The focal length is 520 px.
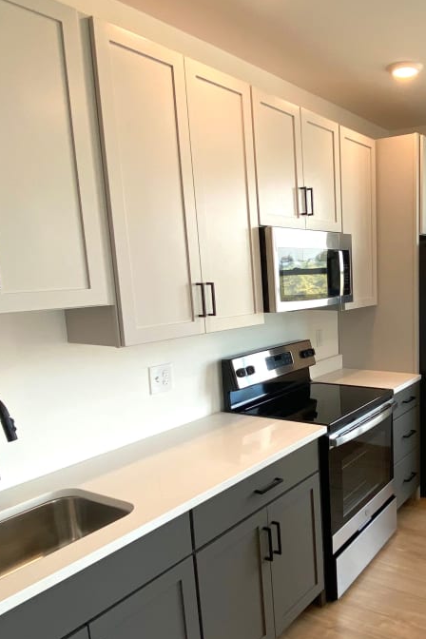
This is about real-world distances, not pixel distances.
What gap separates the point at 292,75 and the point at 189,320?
1681mm

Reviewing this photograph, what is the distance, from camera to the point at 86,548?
1244 mm

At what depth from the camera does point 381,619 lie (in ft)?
7.34

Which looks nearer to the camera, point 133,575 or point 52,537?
point 133,575

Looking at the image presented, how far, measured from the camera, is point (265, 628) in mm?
1920

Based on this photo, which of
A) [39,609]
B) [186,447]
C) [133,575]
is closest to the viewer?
[39,609]

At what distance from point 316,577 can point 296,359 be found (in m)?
1.21

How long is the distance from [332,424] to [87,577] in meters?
1.33

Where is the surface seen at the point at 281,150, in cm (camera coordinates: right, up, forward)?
(32, 78, 248)

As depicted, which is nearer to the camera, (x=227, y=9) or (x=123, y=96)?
(x=123, y=96)

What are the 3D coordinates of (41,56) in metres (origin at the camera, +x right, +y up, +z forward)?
(-0.49, 0.75, 1.50)

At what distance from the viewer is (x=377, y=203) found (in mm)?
3406

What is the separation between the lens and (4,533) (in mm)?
1516

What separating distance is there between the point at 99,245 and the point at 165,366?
2.58ft

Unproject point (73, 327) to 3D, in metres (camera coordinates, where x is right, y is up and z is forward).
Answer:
(-0.51, -0.03, 1.86)

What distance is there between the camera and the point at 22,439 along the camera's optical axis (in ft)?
5.68

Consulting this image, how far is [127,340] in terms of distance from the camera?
5.72ft

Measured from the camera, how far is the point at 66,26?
157 cm

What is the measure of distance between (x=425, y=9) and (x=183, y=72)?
105cm

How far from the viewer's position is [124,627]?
4.43 feet

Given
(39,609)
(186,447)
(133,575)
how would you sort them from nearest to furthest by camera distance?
1. (39,609)
2. (133,575)
3. (186,447)

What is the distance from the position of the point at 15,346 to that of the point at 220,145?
1.13m

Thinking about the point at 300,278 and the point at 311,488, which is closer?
the point at 311,488
